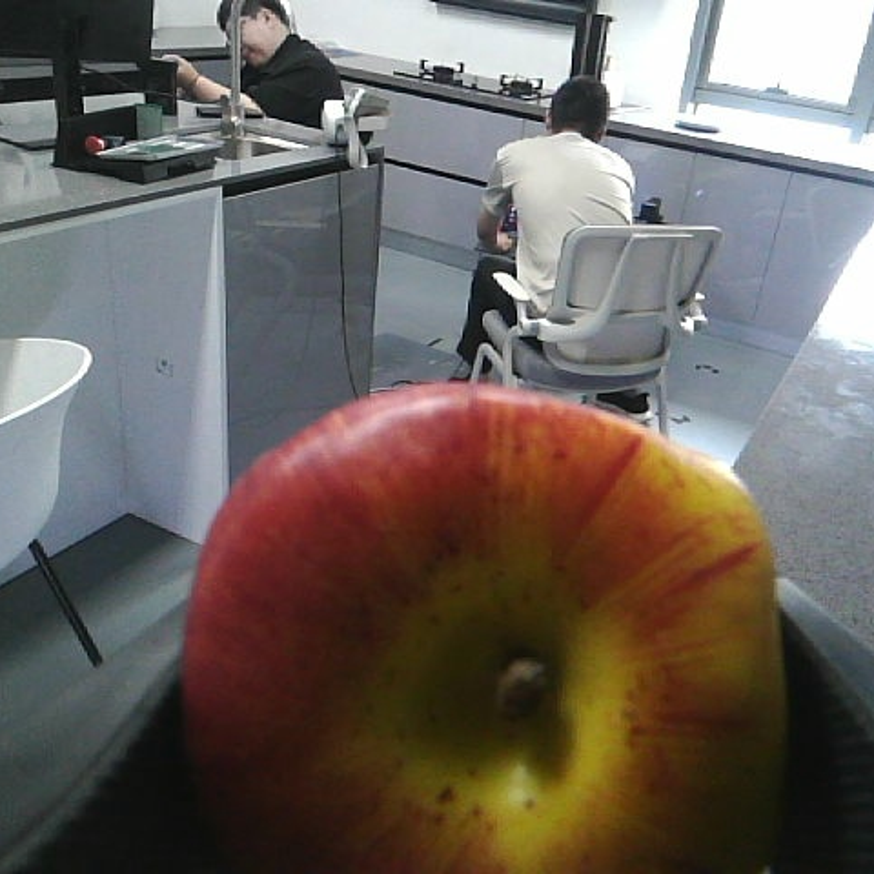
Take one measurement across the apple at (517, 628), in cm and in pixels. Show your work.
Actual size ≈ 6.1 cm
Edges: (186, 628), (778, 628)
Apparent size = 778 − 186 = 592 px
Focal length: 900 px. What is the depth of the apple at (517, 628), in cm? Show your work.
Depth = focal length × actual size ÷ apparent size = 900 × 6.1 ÷ 592 = 9.3 cm
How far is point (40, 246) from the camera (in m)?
1.68
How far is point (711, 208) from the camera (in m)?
3.85
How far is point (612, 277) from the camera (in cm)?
221.2
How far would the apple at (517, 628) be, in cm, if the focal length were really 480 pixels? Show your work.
Depth = focal length × actual size ÷ apparent size = 480 × 6.1 ÷ 592 = 4.9 cm
